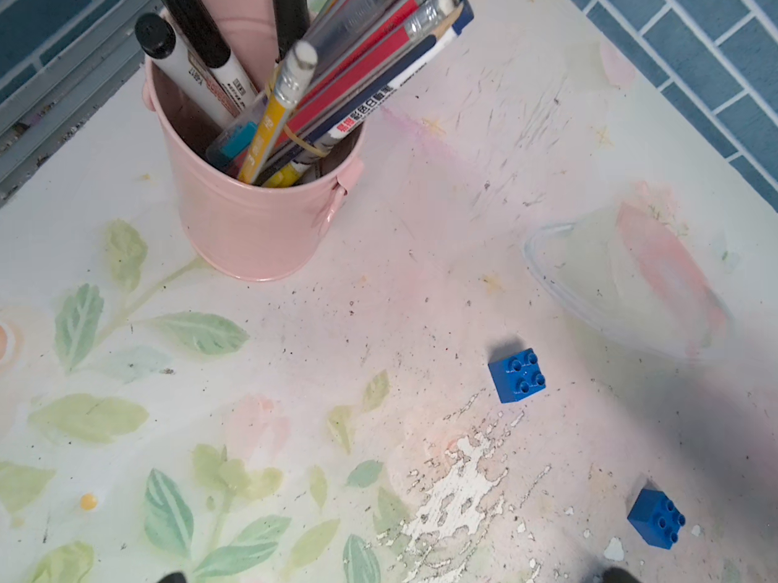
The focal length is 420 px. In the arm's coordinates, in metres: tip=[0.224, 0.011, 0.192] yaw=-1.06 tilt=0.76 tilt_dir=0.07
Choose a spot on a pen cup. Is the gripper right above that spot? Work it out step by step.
Pen cup: at (256, 230)
Spot straight below the gripper: (286, 483)
Offset right in the image ≈ -0.030 m
Offset up in the image ≈ 0.125 m
Image right, in the arm's axes = (cos(yaw), sin(yaw)) = (cos(-1.06), sin(-1.06)) = (0.489, -0.872)
Image up, in the arm's axes = (-sin(yaw), cos(yaw)) = (0.872, 0.489)
Move = offset right × image right + offset up × image up = -0.030 × (0.489, -0.872) + 0.125 × (0.872, 0.489) = (0.094, 0.087) m
Goal = tip + move = (0.224, 0.011) + (0.094, 0.087) = (0.318, 0.098) m
Distance to move = √(0.094² + 0.087²) = 0.128 m
Lined up (within 0.02 m)? 0.128 ≥ 0.02, so no
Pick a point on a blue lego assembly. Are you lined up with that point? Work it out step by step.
Blue lego assembly: at (516, 374)
Spot straight below the gripper: (286, 483)
Offset right in the image ≈ 0.166 m
Offset up in the image ≈ 0.069 m
Image right, in the arm's axes = (cos(yaw), sin(yaw)) = (cos(-1.06), sin(-1.06)) = (0.489, -0.872)
Image up, in the arm's axes = (-sin(yaw), cos(yaw)) = (0.872, 0.489)
Move = offset right × image right + offset up × image up = 0.166 × (0.489, -0.872) + 0.069 × (0.872, 0.489) = (0.141, -0.111) m
Goal = tip + move = (0.224, 0.011) + (0.141, -0.111) = (0.365, -0.100) m
Distance to move = √(0.141² + (-0.111)²) = 0.179 m
Lined up (within 0.02 m)? 0.179 ≥ 0.02, so no
